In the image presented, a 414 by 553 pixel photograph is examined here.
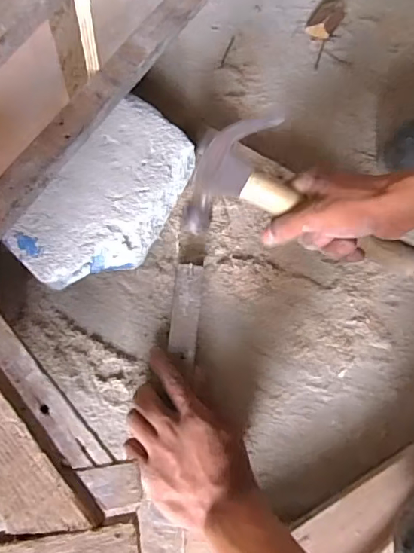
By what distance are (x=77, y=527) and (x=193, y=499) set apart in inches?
9.05

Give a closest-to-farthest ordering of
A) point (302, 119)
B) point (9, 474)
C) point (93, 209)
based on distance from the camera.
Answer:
point (9, 474) < point (93, 209) < point (302, 119)

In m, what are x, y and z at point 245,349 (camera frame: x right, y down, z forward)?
(0.036, 0.070, 0.512)

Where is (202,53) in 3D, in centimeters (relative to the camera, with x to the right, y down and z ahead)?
(-0.7, -27.6, 57.0)

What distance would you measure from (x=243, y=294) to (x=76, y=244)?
0.18 metres

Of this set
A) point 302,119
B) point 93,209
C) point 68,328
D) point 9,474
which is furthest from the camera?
point 302,119

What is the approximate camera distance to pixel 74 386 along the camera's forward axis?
1.581ft

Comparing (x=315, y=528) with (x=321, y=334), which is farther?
(x=321, y=334)

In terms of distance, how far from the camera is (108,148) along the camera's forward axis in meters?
0.46

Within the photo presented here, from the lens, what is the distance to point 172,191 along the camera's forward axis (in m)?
0.50

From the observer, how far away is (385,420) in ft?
1.71

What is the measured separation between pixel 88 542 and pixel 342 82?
55.7 centimetres

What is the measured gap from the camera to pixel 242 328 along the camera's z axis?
1.688ft

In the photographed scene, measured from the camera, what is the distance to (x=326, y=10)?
22.85 inches

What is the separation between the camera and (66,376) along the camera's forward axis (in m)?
0.48

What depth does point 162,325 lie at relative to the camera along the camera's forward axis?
0.51 m

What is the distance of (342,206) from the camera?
41.2 centimetres

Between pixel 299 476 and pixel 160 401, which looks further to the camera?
pixel 299 476

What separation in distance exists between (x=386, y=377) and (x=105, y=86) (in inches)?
15.91

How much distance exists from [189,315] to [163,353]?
0.146 ft

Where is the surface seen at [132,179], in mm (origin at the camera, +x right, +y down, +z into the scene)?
(-73, -96, 457)

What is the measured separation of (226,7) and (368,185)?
34.0 centimetres
